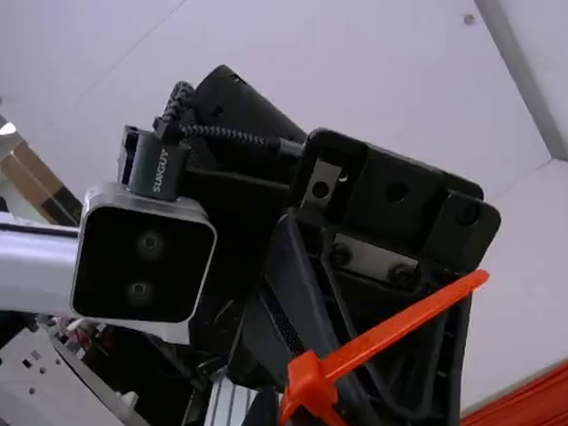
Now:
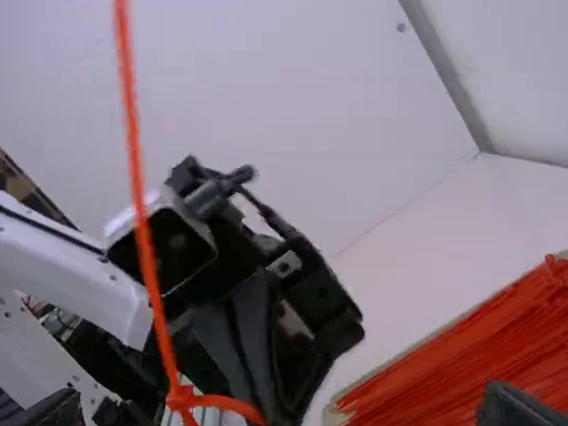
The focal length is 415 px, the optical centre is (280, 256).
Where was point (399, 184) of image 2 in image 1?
hidden
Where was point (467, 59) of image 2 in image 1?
[546, 54]
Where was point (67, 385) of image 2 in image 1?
out of view
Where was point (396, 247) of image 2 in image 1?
hidden
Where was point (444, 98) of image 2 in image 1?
[513, 98]
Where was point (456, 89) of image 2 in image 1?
[528, 87]
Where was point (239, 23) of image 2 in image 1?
[285, 18]
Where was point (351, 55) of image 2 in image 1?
[409, 51]
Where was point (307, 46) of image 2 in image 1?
[360, 42]
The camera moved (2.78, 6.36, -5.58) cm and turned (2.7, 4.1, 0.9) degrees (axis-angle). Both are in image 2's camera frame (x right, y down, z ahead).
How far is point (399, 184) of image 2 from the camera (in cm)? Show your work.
Same point in image 1: hidden, so can't triangulate
Depth: about 86.9 cm
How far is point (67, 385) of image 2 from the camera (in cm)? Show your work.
Same point in image 1: out of view, so can't triangulate
Depth: about 41.6 cm
